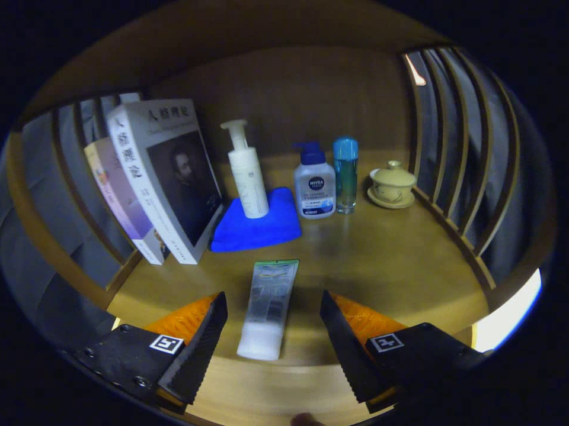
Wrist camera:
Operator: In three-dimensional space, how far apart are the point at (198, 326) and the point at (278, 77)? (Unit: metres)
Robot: 0.398 m.
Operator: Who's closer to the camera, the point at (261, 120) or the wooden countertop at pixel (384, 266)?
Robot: The wooden countertop at pixel (384, 266).
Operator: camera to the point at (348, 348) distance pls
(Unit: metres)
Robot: 0.072 m.
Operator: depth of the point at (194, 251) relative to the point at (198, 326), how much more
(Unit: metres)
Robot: 0.169 m.
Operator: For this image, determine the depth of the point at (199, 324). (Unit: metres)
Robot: 0.087 m.
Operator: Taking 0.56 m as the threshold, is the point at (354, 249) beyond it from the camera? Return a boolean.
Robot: False
